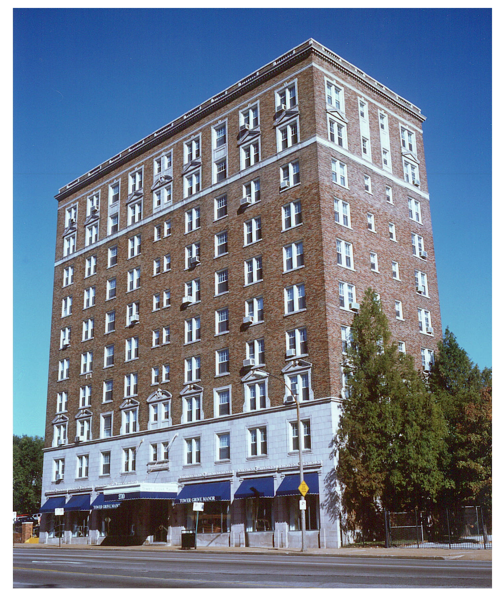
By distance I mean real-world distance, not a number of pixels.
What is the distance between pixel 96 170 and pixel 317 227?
31900 mm

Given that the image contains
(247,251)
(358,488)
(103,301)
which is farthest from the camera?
(103,301)

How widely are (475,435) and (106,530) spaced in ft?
103

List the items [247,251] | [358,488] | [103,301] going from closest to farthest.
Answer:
[358,488]
[247,251]
[103,301]

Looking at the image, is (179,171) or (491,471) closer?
(491,471)

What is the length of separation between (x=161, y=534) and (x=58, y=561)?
22.8m

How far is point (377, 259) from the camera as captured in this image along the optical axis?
52000 millimetres

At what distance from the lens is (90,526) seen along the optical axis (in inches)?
2296

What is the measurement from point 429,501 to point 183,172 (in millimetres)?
33718

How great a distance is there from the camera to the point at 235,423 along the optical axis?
49094 mm

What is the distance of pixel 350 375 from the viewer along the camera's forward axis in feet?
146

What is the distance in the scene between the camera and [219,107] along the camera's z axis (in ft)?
193

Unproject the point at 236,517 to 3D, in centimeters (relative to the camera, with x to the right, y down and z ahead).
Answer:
(-74, 1475, 4666)

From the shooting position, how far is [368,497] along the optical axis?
41.8 m

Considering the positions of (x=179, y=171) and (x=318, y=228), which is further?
(x=179, y=171)

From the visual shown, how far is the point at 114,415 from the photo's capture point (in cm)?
6006

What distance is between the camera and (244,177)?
2147 inches

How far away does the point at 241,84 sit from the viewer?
56656mm

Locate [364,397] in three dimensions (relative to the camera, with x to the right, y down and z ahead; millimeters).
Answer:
(7066, 6061, 42312)

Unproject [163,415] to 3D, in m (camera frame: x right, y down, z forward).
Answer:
(-6.70, 9.36, 55.44)

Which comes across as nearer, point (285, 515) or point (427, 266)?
point (285, 515)

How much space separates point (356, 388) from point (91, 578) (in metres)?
24.3

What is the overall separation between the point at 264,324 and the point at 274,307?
1453mm
